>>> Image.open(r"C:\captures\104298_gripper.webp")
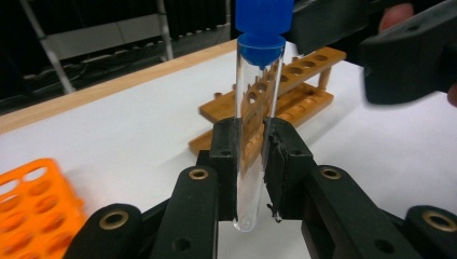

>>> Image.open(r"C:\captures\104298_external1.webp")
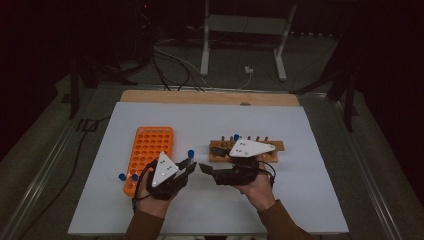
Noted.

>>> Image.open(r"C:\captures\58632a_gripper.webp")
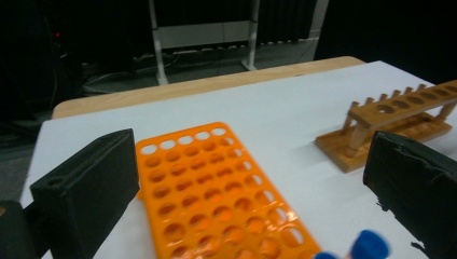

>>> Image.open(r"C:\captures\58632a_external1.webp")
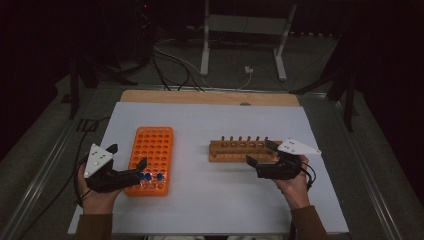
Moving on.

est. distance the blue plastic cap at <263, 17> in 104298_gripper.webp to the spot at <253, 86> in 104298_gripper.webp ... 2cm
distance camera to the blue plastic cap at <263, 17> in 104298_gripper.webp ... 5cm
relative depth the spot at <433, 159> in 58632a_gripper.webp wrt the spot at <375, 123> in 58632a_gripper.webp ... -21cm
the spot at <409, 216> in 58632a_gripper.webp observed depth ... 7cm
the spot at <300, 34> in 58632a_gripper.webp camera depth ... 260cm
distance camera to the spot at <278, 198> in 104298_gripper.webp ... 8cm
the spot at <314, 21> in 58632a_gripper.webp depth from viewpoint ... 259cm
